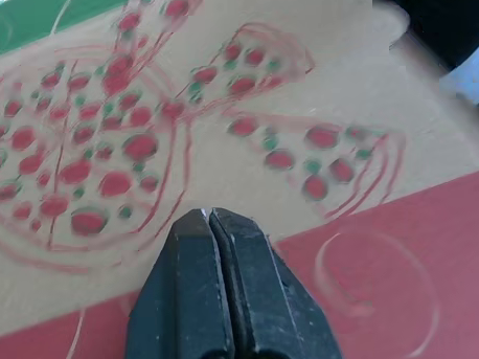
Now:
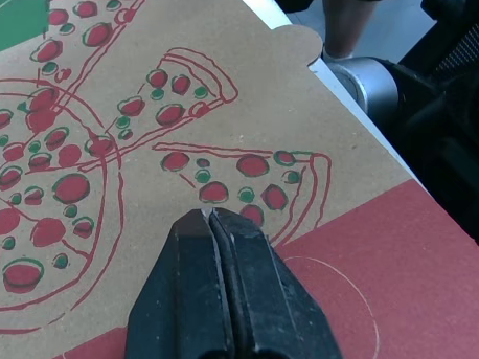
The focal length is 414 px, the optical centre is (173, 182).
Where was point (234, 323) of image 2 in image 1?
on the gripper
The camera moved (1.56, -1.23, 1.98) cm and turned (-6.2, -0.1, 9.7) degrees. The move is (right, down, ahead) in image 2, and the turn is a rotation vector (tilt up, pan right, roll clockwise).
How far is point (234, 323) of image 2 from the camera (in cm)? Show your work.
In image 1: it moves with the camera, so can't triangulate
Depth ≈ 6.1 cm
